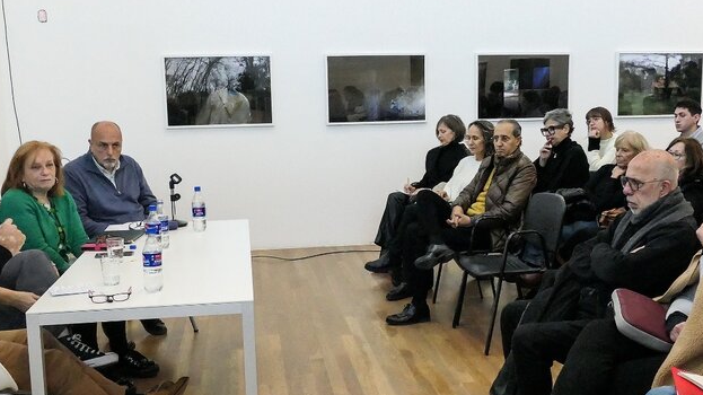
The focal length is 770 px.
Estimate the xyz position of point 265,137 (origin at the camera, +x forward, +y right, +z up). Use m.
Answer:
(7.36, -0.82, 0.57)

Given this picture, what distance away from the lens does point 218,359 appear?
444cm

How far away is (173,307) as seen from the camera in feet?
9.24

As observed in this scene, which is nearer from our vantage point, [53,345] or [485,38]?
[53,345]

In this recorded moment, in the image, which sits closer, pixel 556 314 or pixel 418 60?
pixel 556 314

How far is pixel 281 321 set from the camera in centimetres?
516

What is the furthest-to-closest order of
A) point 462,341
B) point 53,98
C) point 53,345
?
point 53,98, point 462,341, point 53,345

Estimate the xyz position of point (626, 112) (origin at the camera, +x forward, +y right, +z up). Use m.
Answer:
(7.80, 2.80, 0.86)

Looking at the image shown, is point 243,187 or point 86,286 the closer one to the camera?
point 86,286

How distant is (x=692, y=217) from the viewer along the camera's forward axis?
9.98 ft

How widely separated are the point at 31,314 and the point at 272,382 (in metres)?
1.62

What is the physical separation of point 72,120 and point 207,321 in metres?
2.88

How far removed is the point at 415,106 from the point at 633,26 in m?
2.36

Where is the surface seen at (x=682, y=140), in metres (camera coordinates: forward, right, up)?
(4.41, 1.90, 0.33)

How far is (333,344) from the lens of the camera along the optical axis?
463cm

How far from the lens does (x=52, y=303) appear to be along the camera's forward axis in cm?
285

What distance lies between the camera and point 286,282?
20.4 ft

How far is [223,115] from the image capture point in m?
7.27

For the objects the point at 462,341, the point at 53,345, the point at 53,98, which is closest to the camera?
the point at 53,345

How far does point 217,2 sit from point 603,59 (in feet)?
12.5

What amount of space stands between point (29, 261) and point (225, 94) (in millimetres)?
3669

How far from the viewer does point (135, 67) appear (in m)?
7.09

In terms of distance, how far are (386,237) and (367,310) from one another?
127 cm
